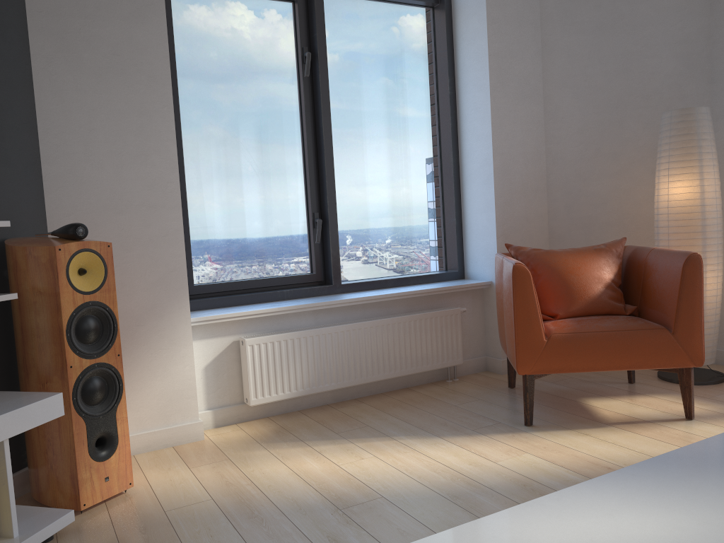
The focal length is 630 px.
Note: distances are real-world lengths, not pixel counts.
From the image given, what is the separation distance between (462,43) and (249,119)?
1512 millimetres

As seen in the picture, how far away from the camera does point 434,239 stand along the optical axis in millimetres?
4314

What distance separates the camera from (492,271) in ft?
13.2

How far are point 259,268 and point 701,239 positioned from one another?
2502 millimetres

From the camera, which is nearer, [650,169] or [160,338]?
[160,338]

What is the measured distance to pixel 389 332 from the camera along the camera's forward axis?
367 centimetres

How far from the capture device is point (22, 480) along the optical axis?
2557 millimetres

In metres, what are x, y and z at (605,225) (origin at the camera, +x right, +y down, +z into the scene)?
(1.59, -0.30, 4.09)

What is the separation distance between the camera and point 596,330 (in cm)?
295

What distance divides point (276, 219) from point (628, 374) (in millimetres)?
2252

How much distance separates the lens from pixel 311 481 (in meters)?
2.52

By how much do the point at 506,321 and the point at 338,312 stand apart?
3.29 ft

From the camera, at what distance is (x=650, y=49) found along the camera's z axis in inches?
154

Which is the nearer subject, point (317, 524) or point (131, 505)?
point (317, 524)

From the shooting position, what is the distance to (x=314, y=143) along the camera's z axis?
3834 millimetres

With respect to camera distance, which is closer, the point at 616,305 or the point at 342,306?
the point at 616,305

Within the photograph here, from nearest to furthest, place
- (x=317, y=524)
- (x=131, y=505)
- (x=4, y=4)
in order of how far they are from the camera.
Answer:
(x=317, y=524) → (x=131, y=505) → (x=4, y=4)

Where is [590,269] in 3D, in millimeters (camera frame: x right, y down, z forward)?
(1188, -9, 3266)

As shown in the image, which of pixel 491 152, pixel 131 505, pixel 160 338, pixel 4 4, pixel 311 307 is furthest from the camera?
pixel 491 152

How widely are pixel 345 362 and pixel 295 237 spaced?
2.73ft

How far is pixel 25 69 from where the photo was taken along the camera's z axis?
105 inches

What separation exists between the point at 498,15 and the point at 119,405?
3.15 m

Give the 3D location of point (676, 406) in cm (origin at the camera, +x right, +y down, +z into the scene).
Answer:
(160, 68, 318)
